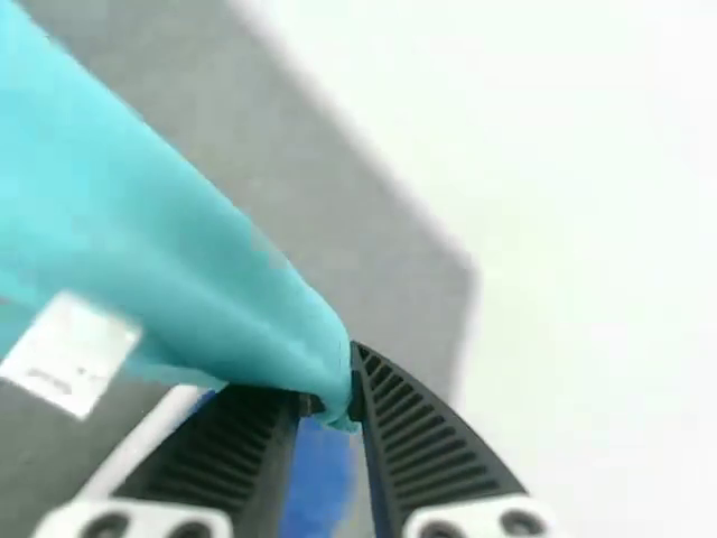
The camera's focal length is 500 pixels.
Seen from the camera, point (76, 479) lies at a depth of 29.0 cm.
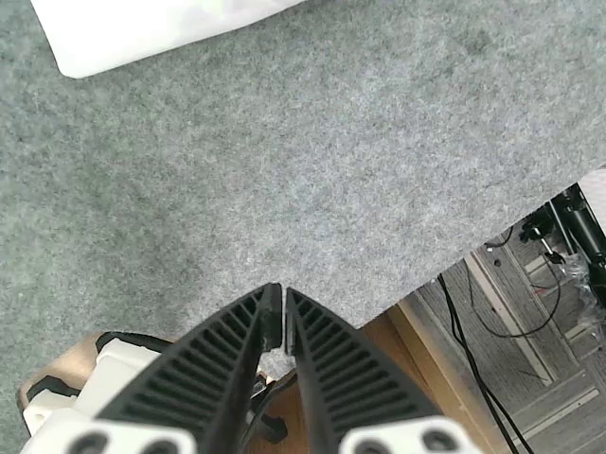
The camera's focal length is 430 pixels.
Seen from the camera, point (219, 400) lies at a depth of 9.0 cm.
